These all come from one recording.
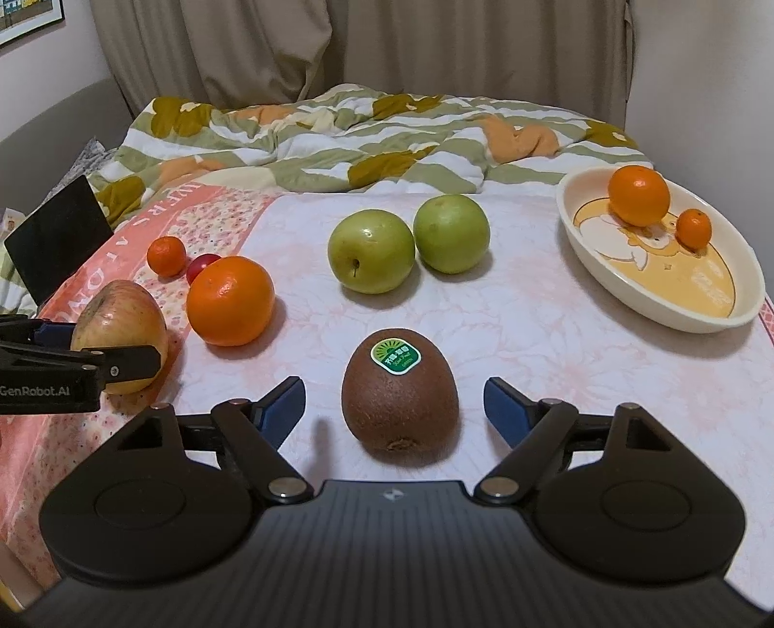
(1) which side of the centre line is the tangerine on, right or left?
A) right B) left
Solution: B) left
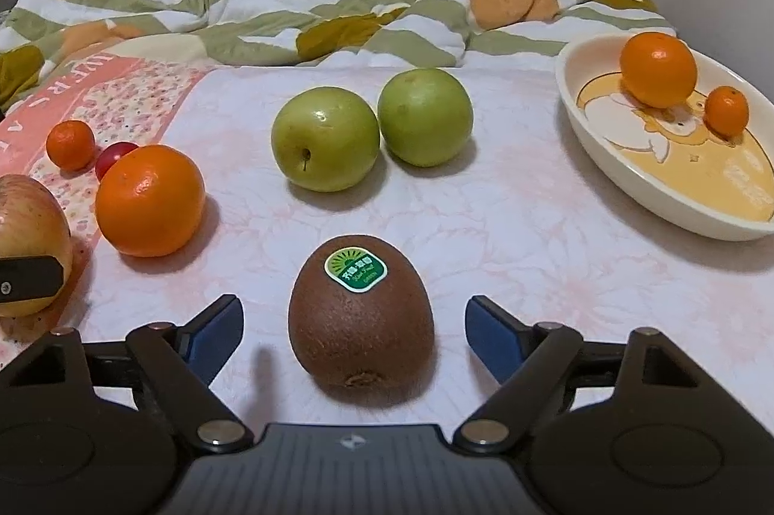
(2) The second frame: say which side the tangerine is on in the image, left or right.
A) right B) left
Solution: B) left
